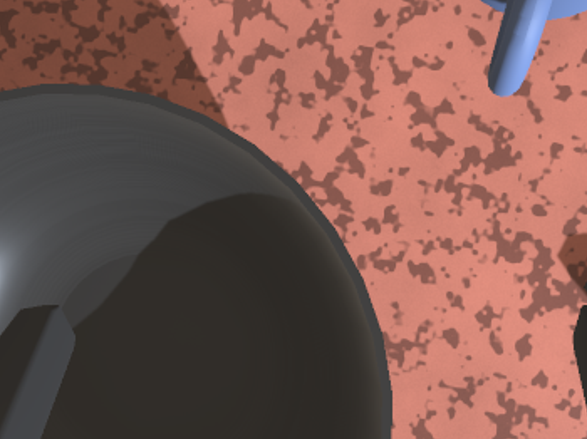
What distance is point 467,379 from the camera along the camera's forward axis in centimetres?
27.4

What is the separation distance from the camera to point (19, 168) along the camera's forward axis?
26.6cm

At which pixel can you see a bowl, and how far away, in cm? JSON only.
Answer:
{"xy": [170, 315], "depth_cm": 29.1}

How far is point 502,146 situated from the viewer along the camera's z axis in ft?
0.873

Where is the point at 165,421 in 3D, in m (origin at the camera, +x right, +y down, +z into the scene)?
(-0.049, 0.078, 0.294)

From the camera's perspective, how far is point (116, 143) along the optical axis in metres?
0.257

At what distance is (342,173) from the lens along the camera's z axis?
27.9 centimetres

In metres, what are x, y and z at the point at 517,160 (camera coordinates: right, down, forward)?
(0.084, -0.022, 0.265)

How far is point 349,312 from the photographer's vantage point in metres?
0.237

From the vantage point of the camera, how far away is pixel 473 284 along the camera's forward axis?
27.1 cm

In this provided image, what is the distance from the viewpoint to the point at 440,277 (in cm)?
27.4
